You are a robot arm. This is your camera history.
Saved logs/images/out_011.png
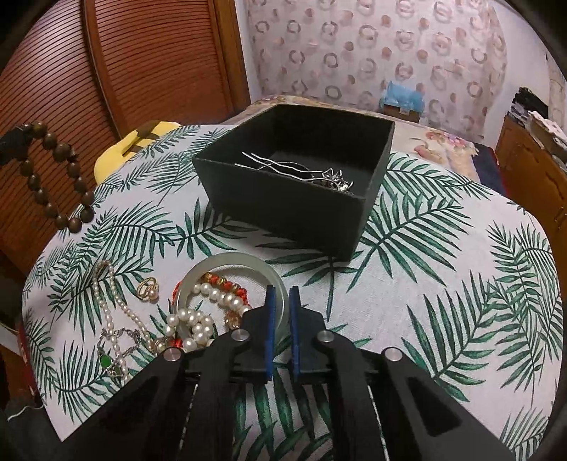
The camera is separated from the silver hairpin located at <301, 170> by 0.21 m.
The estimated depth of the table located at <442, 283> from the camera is 0.12 m.
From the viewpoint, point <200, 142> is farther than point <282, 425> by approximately 0.22 m.
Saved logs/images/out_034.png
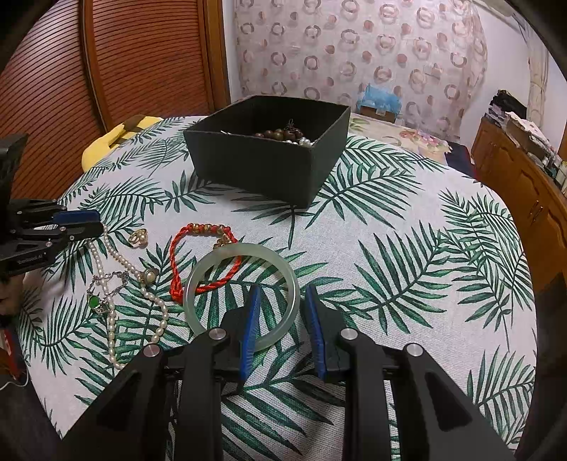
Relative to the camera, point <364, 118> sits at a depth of 1.06 m.
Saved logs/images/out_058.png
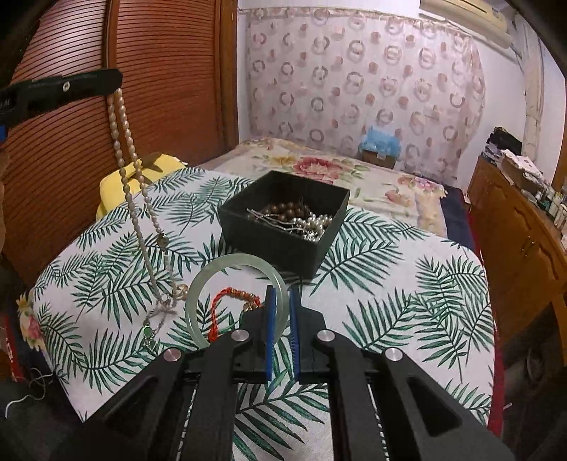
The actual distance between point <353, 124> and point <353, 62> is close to 0.62 m.
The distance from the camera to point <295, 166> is 1.18 m.
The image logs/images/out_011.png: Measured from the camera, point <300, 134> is 0.22 m away.
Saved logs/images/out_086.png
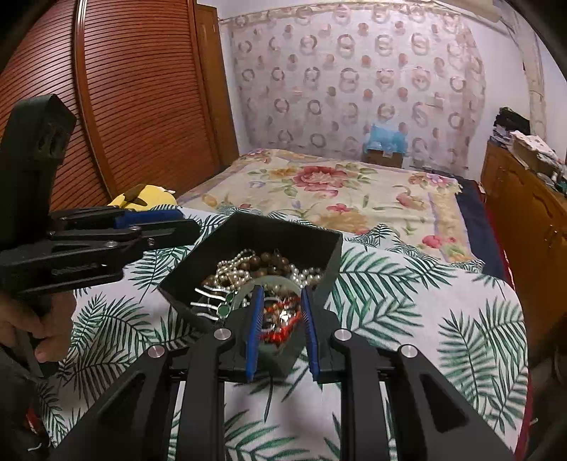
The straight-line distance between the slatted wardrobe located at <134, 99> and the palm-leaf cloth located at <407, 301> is 1.14 m.
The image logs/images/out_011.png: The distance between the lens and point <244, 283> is 0.14 m.
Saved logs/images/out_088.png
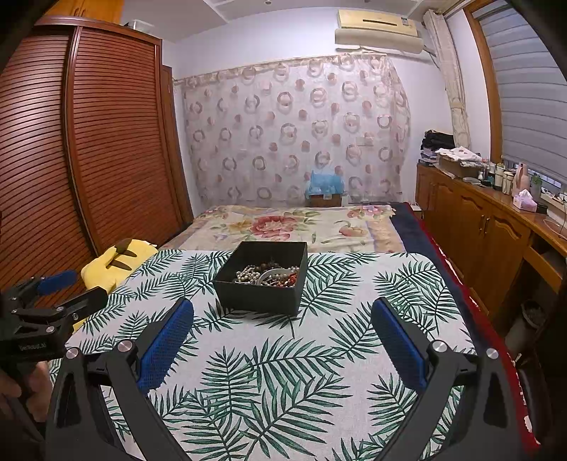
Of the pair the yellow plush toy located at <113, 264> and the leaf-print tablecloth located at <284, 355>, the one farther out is the yellow plush toy.
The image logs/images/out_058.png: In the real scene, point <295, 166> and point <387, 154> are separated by 1.02 m, point to point.
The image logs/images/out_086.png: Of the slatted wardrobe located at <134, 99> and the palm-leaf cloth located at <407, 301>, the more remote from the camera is the slatted wardrobe.
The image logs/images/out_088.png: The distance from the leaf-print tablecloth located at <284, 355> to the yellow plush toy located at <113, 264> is 0.73 m.
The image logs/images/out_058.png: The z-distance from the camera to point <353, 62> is 1.37 m.
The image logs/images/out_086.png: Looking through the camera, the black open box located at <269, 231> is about 0.24 m away.
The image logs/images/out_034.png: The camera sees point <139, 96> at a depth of 0.67 m.
